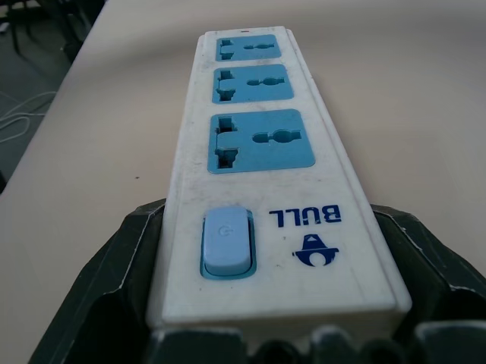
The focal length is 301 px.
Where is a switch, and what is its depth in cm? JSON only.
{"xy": [225, 242], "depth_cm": 6.7}
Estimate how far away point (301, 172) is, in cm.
8.4
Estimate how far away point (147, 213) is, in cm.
7.8
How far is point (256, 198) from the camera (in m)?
0.08
